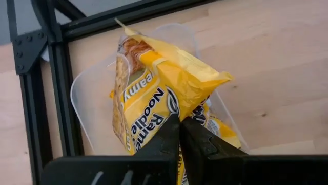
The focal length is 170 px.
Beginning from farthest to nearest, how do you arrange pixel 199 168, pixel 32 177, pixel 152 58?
pixel 32 177, pixel 152 58, pixel 199 168

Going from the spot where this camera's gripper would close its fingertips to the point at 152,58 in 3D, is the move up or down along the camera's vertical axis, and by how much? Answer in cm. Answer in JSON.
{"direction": "up", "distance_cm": 4.2}

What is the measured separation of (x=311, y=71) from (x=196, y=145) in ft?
0.753

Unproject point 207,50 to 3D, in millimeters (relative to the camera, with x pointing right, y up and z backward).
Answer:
(59, 61, -231)

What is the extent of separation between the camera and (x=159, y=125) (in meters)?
0.108

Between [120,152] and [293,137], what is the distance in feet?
0.760

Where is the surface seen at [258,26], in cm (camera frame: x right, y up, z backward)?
(12.6, 9.2, -22.2)

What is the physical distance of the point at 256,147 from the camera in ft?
0.701

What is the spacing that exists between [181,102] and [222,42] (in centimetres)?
17.0

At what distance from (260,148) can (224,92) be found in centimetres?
8.5

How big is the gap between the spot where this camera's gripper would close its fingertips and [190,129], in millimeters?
28

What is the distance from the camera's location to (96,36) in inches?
10.18

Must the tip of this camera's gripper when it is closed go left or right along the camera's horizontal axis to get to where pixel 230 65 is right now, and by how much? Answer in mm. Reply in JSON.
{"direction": "right", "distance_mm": 78}

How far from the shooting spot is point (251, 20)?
224 millimetres

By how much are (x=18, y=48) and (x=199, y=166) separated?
0.317 meters

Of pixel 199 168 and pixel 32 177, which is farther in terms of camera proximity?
pixel 32 177

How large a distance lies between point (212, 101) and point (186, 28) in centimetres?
10.8

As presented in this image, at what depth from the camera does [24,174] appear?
0.856ft

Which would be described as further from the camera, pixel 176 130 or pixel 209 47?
pixel 209 47

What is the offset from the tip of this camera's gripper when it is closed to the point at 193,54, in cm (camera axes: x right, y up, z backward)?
(3.0, 7.5, -12.4)

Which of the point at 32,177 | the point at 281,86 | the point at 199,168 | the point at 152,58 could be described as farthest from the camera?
the point at 32,177

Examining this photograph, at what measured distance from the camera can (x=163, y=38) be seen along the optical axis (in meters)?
0.242

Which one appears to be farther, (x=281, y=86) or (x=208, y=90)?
(x=281, y=86)

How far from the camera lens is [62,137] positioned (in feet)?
0.776

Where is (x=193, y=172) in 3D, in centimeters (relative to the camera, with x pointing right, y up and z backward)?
(1.3, -3.6, -7.6)

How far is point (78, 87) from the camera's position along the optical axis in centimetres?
25.8

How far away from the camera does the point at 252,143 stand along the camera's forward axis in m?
0.215
